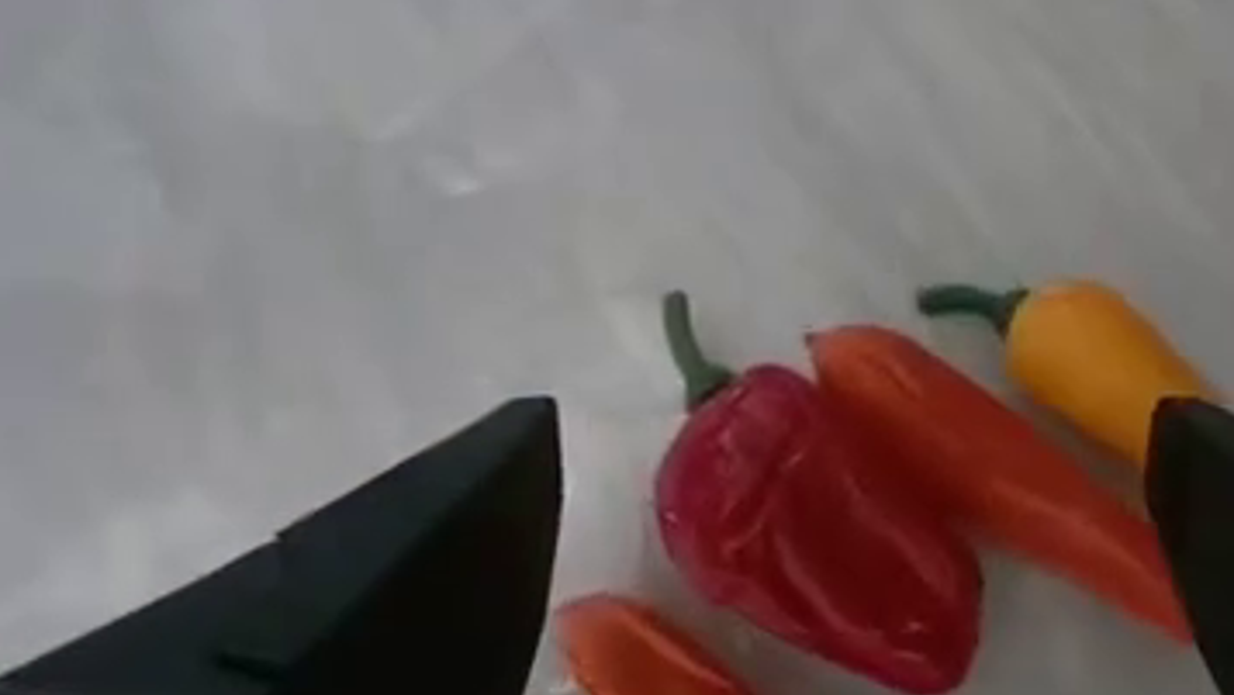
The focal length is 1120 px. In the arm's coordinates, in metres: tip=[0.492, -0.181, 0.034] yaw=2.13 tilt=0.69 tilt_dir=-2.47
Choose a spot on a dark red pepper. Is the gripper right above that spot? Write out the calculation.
Dark red pepper: at (810, 534)
Where the gripper would land: (870, 477)
Offset right in the image: about -0.006 m
Offset up in the image: about -0.006 m
Image right, in the arm's axes = (cos(yaw), sin(yaw)) = (cos(2.13), sin(2.13)) = (-0.531, 0.848)
Image up, in the arm's axes = (-sin(yaw), cos(yaw)) = (-0.848, -0.531)
Move = offset right * image right + offset up * image up = -0.006 * (-0.531, 0.848) + (-0.006) * (-0.848, -0.531) = (0.008, -0.002) m
Goal = tip + move = (0.492, -0.181) + (0.008, -0.002) = (0.500, -0.183) m
Distance to move = sqrt(0.008^2 + (-0.002)^2) = 0.008 m
Lined up (within 0.02 m)? 0.008 < 0.02, so yes
